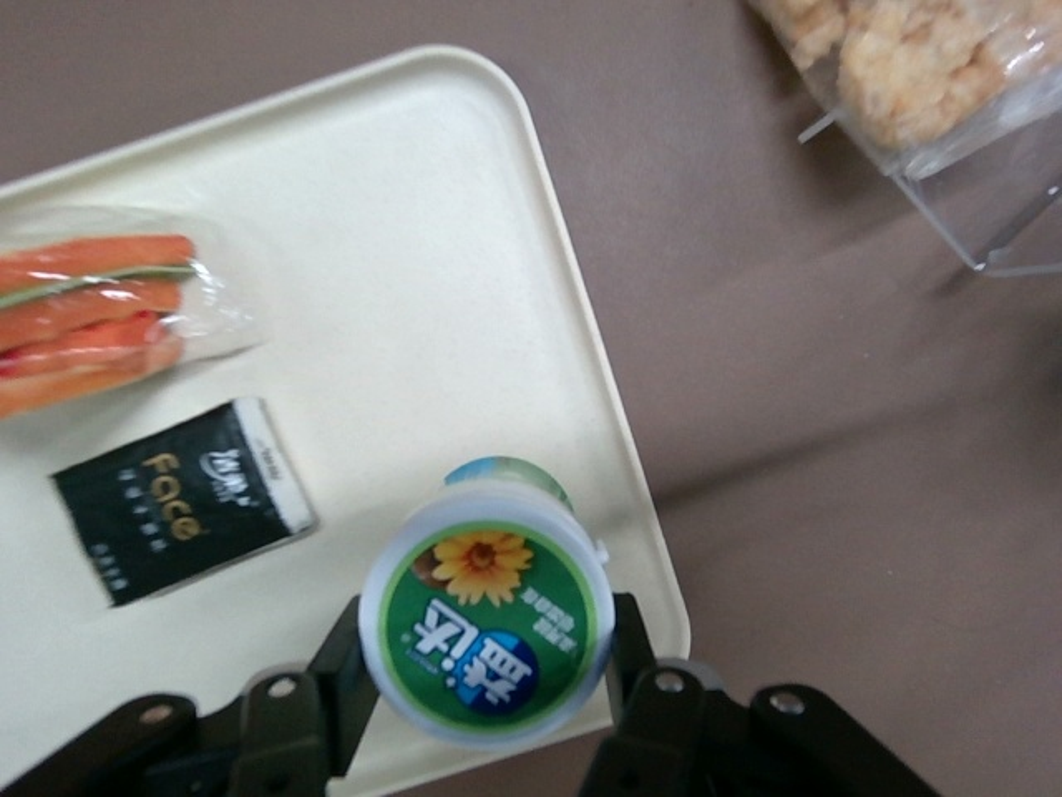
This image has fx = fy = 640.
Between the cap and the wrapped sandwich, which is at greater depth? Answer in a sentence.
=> The farther one is the wrapped sandwich.
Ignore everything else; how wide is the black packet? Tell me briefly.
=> 2.1 inches wide.
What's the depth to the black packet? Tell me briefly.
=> Depth: 8.9 inches.
